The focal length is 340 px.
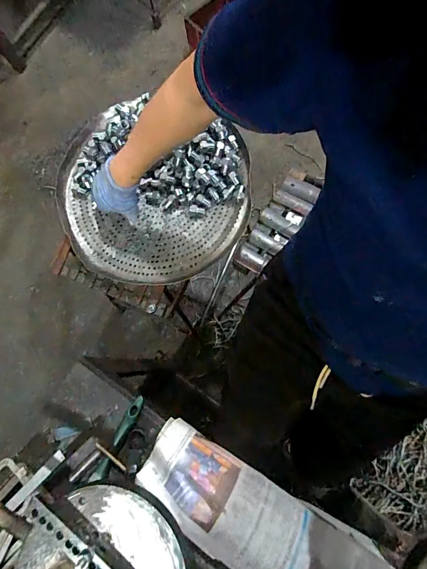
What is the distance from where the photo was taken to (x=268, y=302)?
1.792ft

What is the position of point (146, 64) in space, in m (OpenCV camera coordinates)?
(-0.320, -1.060, 1.586)

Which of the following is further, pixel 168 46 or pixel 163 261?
pixel 168 46

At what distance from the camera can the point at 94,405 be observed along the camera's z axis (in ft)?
1.784

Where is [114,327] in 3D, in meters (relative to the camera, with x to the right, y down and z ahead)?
(-0.392, 0.167, 1.342)

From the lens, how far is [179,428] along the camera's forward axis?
518 mm

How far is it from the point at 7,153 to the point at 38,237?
0.421 m

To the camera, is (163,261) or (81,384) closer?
(81,384)

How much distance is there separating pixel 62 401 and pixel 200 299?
0.774 metres

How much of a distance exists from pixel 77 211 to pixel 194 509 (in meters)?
0.550

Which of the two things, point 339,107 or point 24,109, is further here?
point 24,109

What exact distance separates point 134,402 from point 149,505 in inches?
6.84

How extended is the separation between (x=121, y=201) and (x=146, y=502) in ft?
1.418

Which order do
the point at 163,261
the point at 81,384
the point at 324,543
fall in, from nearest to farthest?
the point at 324,543
the point at 81,384
the point at 163,261

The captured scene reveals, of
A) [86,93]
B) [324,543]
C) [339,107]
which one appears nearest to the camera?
[339,107]

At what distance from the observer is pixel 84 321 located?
1351mm

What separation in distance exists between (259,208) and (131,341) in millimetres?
833

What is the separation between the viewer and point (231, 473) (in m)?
0.488

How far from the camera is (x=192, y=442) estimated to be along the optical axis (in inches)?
19.86

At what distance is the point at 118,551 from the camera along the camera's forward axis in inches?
14.41

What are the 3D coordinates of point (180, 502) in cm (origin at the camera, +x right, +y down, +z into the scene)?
(-4.3, 28.8, 45.6)

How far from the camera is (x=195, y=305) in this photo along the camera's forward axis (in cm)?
127.6

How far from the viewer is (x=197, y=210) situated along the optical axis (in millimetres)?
651
